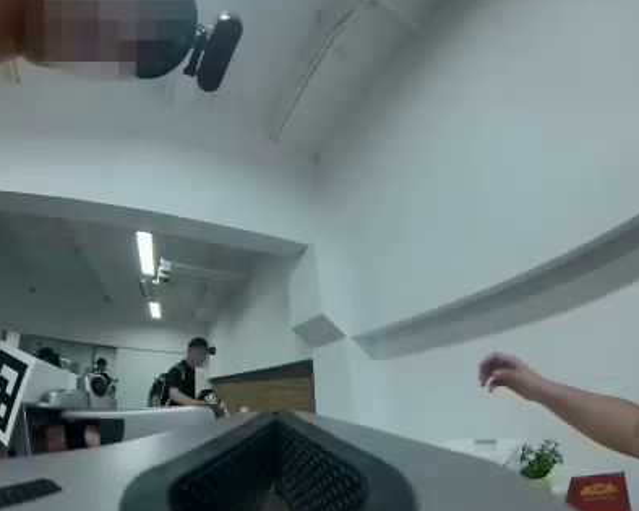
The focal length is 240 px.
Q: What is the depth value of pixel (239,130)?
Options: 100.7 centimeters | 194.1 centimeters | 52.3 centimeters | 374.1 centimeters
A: 194.1 centimeters
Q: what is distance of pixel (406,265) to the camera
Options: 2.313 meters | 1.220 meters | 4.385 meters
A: 1.220 meters
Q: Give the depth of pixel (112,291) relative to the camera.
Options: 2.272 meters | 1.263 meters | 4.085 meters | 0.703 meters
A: 4.085 meters
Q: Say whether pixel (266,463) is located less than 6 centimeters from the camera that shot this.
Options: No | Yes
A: No
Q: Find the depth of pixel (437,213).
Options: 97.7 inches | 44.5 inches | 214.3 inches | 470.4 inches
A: 44.5 inches
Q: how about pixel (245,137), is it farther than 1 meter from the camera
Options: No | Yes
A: Yes
